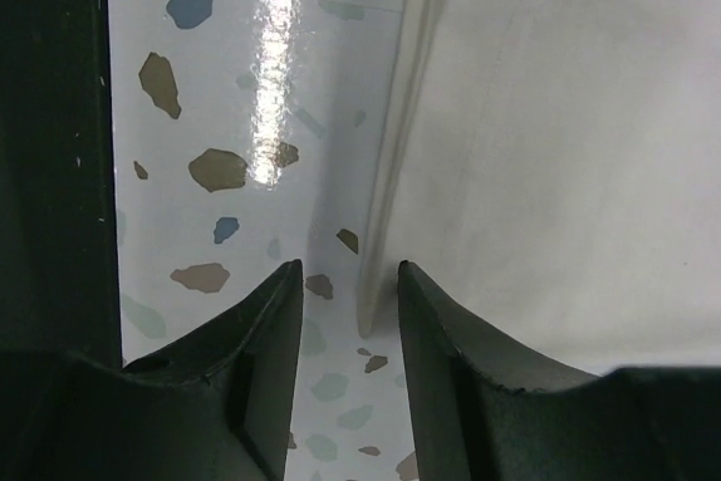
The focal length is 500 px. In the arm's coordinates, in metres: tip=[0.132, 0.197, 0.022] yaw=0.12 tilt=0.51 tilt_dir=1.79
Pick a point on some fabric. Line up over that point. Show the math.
Fabric: at (564, 172)
Where the gripper would land: (351, 249)
Gap right in the image: about 0.066 m
Gap up in the image: about 0.028 m
Image right, in the arm's axes = (cos(yaw), sin(yaw)) = (cos(0.12), sin(0.12)) = (0.993, 0.120)
Image up, in the arm's axes = (-sin(yaw), cos(yaw)) = (-0.120, 0.993)
Move = gap right * image right + gap up * image up = 0.066 * (0.993, 0.120) + 0.028 * (-0.120, 0.993) = (0.062, 0.036) m
Goal = tip + move = (0.132, 0.197) + (0.062, 0.036) = (0.194, 0.233) m
Length of the move = sqrt(0.062^2 + 0.036^2) = 0.072 m
Lined up to begin with (within 0.02 m)? 0.072 >= 0.02, so no
